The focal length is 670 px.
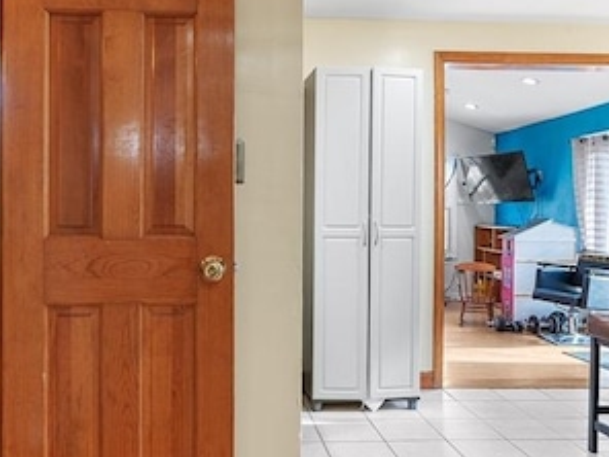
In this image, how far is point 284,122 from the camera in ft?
6.35

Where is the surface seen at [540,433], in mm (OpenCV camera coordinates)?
(1228, 1080, 3655)

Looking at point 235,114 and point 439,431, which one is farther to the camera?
point 439,431

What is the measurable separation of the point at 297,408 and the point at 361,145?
2276mm

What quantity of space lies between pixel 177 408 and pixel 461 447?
6.59ft

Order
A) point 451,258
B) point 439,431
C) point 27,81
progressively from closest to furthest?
point 27,81
point 439,431
point 451,258

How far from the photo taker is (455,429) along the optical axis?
3683mm

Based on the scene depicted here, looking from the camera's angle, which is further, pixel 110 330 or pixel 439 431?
pixel 439 431

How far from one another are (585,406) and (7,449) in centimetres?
350

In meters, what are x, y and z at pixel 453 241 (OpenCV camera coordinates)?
(2.12, 0.20, 9.94)

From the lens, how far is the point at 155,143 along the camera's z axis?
5.96ft

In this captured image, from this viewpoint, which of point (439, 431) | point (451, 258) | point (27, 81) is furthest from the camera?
point (451, 258)

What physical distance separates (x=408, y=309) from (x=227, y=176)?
8.03 feet

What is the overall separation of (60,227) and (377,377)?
2.60 metres

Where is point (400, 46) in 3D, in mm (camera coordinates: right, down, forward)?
(616, -1196, 4526)

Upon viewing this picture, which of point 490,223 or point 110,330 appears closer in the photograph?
point 110,330

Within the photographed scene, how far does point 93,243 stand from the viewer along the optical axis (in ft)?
5.80

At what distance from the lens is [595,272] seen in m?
6.68

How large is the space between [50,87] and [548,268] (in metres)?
6.36

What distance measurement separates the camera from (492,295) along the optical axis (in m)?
7.83

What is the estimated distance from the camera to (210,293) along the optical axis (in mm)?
1819

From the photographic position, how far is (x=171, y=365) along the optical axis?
182 centimetres

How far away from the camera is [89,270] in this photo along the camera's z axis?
177 cm
